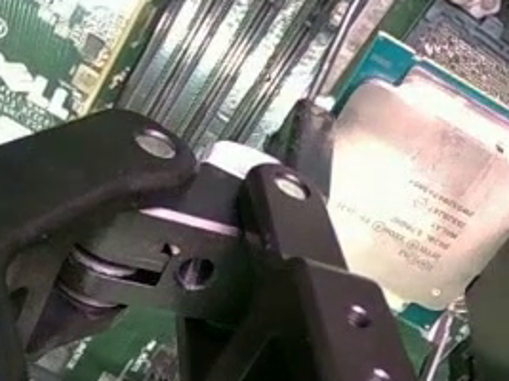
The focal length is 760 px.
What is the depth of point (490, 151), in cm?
14.6
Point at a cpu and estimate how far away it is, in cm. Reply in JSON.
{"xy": [445, 191], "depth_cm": 15.1}
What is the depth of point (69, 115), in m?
0.200
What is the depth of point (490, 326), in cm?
15.1
